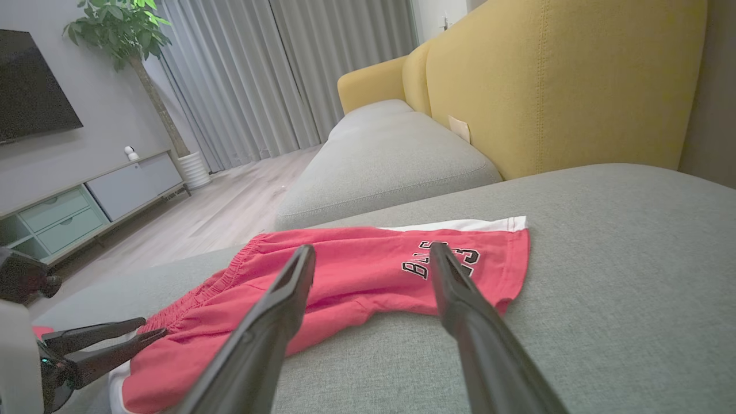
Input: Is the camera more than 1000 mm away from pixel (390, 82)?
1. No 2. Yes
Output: 2
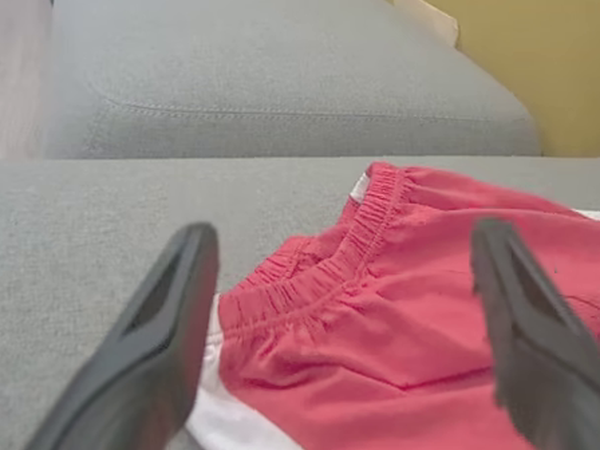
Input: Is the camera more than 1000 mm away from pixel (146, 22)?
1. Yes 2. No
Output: 2
